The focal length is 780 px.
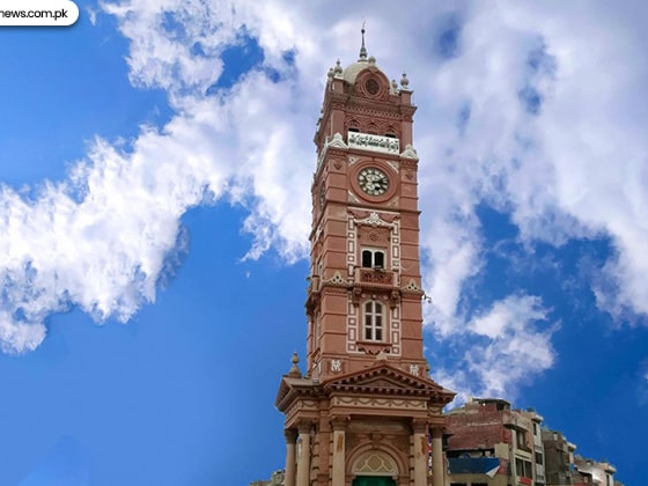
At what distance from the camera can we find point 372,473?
3893 centimetres

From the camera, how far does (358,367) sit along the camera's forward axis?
40725mm

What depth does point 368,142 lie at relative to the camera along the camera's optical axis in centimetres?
4583

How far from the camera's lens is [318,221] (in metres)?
46.8

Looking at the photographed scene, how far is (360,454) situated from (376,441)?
40.5 inches

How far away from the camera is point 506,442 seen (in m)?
61.3

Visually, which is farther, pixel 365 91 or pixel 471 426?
pixel 471 426

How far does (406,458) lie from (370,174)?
1606 centimetres

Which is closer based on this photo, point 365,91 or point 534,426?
point 365,91

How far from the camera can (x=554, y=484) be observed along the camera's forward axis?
66954 millimetres

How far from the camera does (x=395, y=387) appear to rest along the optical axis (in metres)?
39.2

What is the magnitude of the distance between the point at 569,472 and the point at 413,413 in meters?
36.5

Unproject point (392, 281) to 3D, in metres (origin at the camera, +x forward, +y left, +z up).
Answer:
(42.53, -3.76, -2.11)

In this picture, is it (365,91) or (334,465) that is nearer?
(334,465)

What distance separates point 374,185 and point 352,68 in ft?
27.3

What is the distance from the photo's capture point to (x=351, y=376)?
3875cm

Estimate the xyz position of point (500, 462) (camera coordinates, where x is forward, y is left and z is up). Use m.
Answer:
(59.51, -13.58, -16.90)

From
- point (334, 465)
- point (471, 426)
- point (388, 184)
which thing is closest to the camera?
point (334, 465)

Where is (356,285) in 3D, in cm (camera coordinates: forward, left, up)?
(4182, -177, -226)

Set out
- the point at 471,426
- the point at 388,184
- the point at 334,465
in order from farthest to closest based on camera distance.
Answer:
the point at 471,426, the point at 388,184, the point at 334,465

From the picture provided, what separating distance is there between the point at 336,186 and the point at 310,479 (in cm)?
1585

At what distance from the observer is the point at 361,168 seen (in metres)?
45.1

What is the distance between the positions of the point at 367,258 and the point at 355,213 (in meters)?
2.65
